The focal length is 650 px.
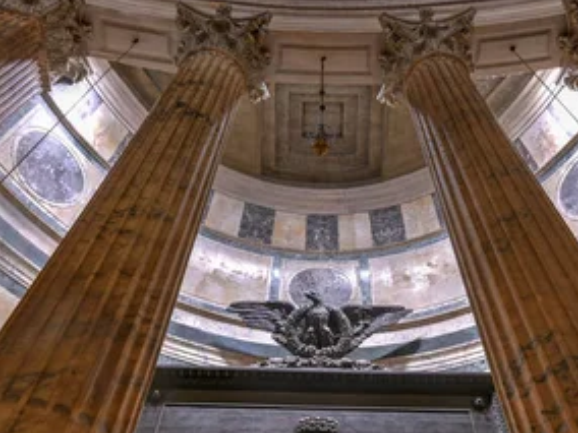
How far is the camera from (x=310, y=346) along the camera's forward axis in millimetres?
9481

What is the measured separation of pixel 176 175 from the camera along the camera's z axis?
5.20 metres

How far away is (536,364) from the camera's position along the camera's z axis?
349 centimetres

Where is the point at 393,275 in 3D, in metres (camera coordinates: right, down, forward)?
(2.03, 1.14, 12.50)

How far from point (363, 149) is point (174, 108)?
9167 mm

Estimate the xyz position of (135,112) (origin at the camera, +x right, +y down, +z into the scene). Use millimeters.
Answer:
(-3202, -2175, 13831)

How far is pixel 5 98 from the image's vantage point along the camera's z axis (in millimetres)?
6483

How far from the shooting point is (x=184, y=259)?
15.1ft

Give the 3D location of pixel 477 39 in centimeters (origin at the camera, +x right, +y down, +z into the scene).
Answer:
(253, -237, 866)

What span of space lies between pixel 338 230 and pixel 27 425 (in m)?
11.5

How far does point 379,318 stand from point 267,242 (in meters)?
3.83

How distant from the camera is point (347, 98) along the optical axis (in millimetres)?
14326

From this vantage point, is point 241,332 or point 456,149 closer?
point 456,149

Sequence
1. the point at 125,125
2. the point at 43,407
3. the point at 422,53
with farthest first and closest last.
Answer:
1. the point at 125,125
2. the point at 422,53
3. the point at 43,407

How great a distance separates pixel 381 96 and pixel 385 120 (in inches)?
249

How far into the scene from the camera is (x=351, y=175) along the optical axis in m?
15.4

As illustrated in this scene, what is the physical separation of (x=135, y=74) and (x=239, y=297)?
5452 millimetres

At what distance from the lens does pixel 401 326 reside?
1128 cm

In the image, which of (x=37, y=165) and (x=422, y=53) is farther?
(x=37, y=165)

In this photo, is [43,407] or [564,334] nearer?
[43,407]

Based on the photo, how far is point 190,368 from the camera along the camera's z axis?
21.4 feet

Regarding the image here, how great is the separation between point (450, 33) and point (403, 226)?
6.18 metres

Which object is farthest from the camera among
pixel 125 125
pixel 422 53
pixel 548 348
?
pixel 125 125
